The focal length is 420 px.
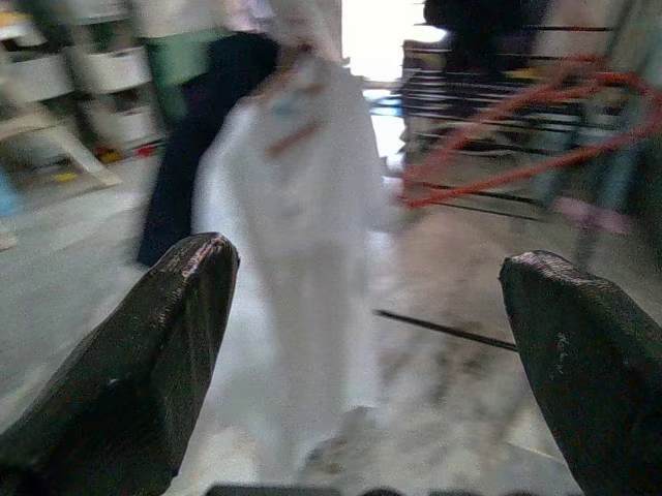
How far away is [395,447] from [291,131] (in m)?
0.698

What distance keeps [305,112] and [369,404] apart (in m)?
0.582

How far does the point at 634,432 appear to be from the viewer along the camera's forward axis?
0.207ft

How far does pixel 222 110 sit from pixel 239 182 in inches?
3.12

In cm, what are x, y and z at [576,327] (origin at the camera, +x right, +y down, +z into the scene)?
(4.3, 1.4, 7.3)

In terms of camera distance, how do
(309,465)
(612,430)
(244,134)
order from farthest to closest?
(309,465), (244,134), (612,430)

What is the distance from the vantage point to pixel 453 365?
1.016m

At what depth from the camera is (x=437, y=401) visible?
3.082ft

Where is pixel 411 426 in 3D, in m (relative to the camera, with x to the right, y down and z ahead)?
(0.170, 0.391, 0.897)

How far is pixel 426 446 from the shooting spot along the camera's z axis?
863 mm

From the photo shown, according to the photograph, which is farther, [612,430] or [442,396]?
[442,396]

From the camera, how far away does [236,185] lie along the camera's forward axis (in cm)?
38.0

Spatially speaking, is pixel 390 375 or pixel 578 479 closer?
pixel 578 479

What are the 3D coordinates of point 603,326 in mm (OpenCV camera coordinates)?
(44, 13, 67)

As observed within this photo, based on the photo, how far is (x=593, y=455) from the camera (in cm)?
7.0

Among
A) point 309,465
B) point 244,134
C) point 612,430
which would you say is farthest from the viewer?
point 309,465

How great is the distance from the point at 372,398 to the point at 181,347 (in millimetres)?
795

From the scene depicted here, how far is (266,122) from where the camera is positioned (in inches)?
16.50

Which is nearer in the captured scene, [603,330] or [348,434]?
[603,330]

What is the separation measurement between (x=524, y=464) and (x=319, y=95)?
0.802 metres

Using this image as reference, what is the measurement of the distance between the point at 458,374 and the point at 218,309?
100.9 cm

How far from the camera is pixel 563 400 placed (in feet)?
0.253

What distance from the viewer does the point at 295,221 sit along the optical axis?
49.5 centimetres
